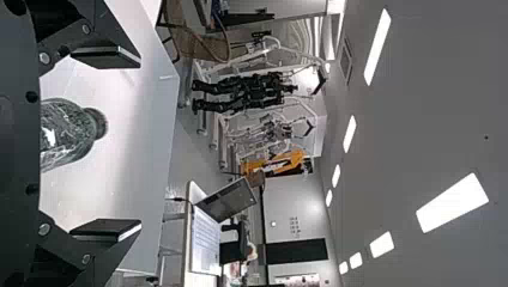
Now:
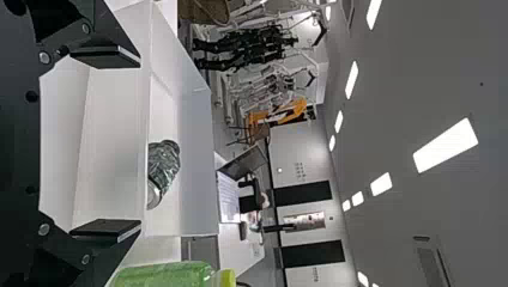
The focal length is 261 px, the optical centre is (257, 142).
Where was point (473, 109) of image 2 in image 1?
[478, 165]
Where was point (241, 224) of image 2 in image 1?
[220, 277]
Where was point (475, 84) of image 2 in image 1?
[478, 138]
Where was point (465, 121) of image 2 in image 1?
[472, 176]
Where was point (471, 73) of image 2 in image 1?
[473, 127]
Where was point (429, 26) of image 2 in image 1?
[426, 82]
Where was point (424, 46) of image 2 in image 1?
[422, 100]
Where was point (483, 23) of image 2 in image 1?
[480, 78]
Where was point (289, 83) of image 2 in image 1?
[287, 130]
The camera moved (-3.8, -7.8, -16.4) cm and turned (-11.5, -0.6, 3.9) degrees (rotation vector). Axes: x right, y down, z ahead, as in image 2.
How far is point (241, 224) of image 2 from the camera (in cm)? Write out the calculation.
Same point in image 1: (220, 277)
Lens distortion: small
With the camera's turn undone = (220, 277) rotated by (11.5, 0.6, -3.9) degrees = (232, 218)
Shift in x = 232 - 241 = -9 px, too small to triangulate
Depth ≈ 149.4 cm
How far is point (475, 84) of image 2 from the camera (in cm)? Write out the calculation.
Same point in image 1: (478, 138)
Lens distortion: small
With the camera's turn undone = (478, 138) rotated by (11.5, 0.6, -3.9) degrees = (487, 69)
Shift in y = 69 - 84 = -15 px
Pixels from centre = 69 - 142 = -73 px
Depth = (focal length * move down - pixels from centre * move ahead) / shift = (261 * (-7.8) - (-73) * (-16.4)) / (-15) = (-2035.8 - 1197.2) / (-15) = -3233 / (-15) = 215.5 cm
